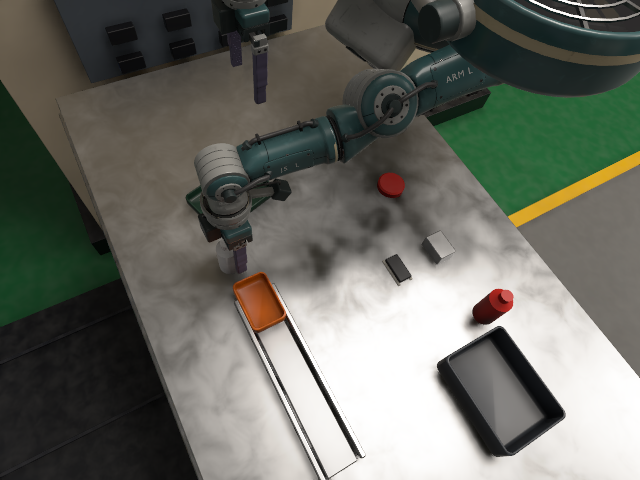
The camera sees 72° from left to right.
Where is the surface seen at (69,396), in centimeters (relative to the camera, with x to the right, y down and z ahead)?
(-79.5, 49.7, 140.8)

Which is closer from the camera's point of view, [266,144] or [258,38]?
[266,144]

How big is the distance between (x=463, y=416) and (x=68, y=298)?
4.701ft

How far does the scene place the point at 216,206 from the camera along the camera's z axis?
0.57 metres

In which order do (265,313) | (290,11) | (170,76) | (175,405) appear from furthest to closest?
(290,11) > (170,76) > (265,313) > (175,405)

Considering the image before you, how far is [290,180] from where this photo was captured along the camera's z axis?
2.868 ft

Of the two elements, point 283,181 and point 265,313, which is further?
point 265,313

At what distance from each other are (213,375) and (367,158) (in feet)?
1.70

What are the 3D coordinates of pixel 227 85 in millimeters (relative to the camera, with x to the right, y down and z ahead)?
(-204, -340, 976)

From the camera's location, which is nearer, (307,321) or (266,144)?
(266,144)

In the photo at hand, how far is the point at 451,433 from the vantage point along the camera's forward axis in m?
0.68

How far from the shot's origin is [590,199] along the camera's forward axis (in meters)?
2.02

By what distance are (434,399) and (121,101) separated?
0.83m

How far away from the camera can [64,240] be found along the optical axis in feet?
5.53

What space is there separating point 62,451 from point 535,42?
1.58m

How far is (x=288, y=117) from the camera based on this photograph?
3.118 feet

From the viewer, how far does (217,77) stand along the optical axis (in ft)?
3.23

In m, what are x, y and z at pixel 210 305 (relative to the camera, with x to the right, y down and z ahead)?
(-0.183, 0.109, 0.739)

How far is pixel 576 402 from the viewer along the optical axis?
72.5 centimetres

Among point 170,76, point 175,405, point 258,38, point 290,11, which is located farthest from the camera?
point 290,11

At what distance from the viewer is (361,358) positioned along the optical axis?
72.3 cm

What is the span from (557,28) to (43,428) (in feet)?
5.33

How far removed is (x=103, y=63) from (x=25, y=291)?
962 mm
